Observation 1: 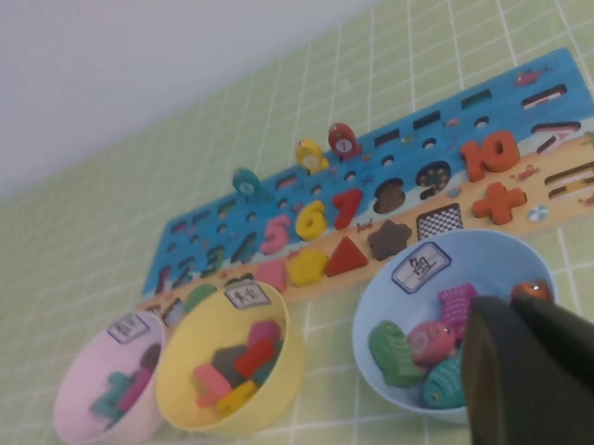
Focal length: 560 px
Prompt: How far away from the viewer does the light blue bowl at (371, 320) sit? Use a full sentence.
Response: Relative to the camera, the light blue bowl at (371, 320) sits at a depth of 35.4 cm.

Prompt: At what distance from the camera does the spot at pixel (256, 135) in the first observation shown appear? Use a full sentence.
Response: The camera depth at the spot at pixel (256, 135) in the first observation shown is 66.8 cm.

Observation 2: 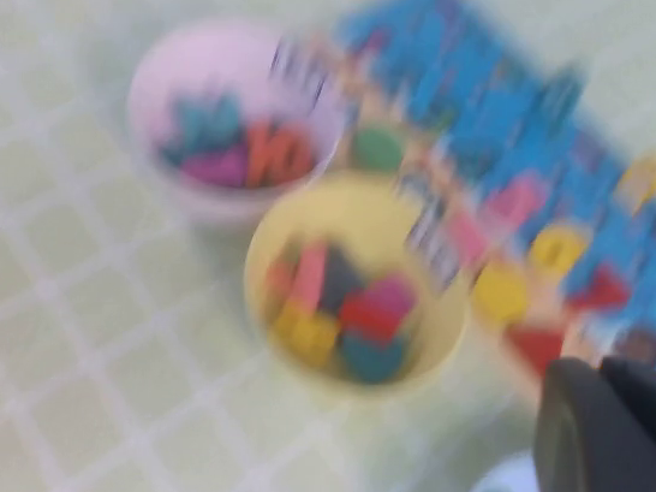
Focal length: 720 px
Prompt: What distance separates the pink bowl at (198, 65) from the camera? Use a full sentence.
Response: Along the camera's viewing axis, the pink bowl at (198, 65) is 45.2 cm out.

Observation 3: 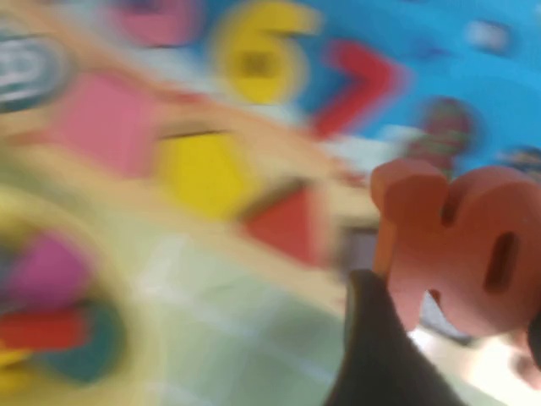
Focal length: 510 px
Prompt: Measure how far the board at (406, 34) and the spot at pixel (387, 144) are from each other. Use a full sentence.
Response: The estimated distance from the spot at pixel (387, 144) to the board at (406, 34) is 4.1 cm.

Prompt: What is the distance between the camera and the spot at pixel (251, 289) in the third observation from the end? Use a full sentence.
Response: Measured from the camera, the spot at pixel (251, 289) in the third observation from the end is 44.1 cm away.

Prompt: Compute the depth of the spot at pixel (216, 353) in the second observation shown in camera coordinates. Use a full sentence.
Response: Along the camera's viewing axis, the spot at pixel (216, 353) in the second observation shown is 38.4 cm out.

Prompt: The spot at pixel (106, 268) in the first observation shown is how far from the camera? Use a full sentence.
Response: Measured from the camera, the spot at pixel (106, 268) in the first observation shown is 68.8 cm away.

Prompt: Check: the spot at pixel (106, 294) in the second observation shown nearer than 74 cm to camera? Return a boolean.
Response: true

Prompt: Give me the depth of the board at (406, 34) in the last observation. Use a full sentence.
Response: The board at (406, 34) in the last observation has a depth from the camera of 19.4 cm.

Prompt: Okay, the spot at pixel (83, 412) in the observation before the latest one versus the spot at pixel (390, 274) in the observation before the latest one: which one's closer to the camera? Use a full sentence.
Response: Comparing the spot at pixel (83, 412) in the observation before the latest one with the spot at pixel (390, 274) in the observation before the latest one, the nearer to the camera is the spot at pixel (83, 412) in the observation before the latest one.

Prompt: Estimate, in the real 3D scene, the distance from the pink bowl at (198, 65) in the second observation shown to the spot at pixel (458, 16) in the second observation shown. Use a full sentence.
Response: distance from the pink bowl at (198, 65) in the second observation shown to the spot at pixel (458, 16) in the second observation shown is roughly 20.6 cm

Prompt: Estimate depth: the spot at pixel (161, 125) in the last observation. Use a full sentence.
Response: The spot at pixel (161, 125) in the last observation is at a depth of 20.0 cm.

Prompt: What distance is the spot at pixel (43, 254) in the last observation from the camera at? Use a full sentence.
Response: The range from the camera to the spot at pixel (43, 254) in the last observation is 20.5 cm.

